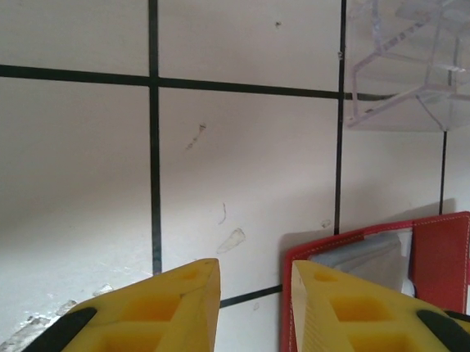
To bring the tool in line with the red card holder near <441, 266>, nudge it right.
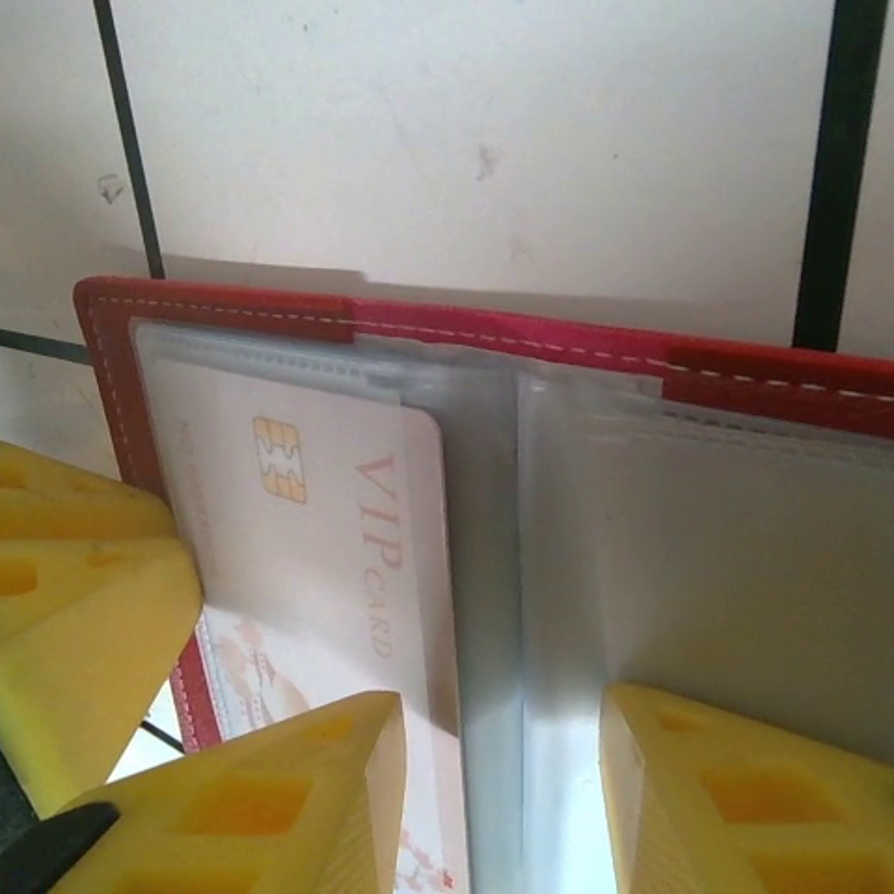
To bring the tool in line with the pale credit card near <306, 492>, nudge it left.
